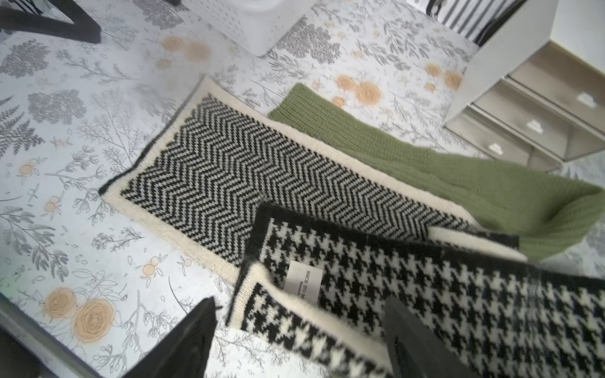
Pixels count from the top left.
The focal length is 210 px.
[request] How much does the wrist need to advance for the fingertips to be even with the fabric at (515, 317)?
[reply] 0.101 meters.
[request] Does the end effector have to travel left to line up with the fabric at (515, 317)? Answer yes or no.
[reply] No
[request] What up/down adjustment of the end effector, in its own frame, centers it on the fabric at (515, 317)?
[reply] Down: 0.152 meters.
